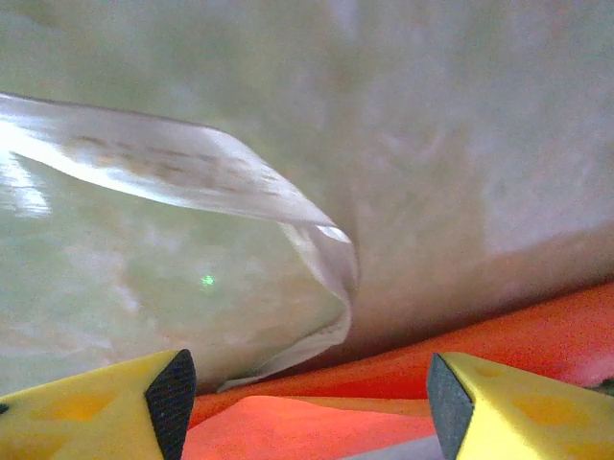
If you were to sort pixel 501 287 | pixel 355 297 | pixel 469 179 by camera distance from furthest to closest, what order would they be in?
pixel 501 287 > pixel 355 297 > pixel 469 179

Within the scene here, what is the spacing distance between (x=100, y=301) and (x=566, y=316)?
261 mm

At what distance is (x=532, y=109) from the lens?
13.3 cm

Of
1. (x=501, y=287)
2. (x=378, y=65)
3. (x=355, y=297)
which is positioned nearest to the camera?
(x=378, y=65)

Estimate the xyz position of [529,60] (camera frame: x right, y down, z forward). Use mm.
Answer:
(70, -53, 117)

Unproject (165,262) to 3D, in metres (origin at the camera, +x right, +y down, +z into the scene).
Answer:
(-0.050, 0.012, 0.134)

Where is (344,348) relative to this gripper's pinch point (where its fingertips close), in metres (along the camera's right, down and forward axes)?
(0.022, 0.043, 0.135)

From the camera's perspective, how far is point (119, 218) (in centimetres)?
11.5

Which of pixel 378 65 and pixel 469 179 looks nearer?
pixel 378 65

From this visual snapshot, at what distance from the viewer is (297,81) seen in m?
0.100

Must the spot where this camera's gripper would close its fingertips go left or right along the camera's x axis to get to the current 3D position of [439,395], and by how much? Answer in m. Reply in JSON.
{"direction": "right", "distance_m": 0.032}

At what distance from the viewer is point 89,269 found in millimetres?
126

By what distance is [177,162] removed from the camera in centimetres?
10.3

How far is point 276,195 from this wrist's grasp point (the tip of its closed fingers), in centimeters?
5.0

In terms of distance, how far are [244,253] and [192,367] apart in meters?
0.050

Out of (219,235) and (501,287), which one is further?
(501,287)

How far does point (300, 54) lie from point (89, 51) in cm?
4.8

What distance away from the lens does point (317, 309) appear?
7.38 inches

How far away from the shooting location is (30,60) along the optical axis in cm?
8.0

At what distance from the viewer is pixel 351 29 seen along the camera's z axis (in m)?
0.095

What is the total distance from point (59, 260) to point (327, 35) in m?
0.105

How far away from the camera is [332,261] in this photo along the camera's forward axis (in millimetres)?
162

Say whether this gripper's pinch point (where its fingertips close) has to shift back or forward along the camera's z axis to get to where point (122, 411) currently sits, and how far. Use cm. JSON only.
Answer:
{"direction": "back", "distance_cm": 3.0}

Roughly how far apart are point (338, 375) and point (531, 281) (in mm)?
140

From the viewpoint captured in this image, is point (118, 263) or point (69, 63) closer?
point (69, 63)

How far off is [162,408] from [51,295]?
2.98 inches

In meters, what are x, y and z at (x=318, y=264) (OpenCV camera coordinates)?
(0.005, 0.015, 0.160)
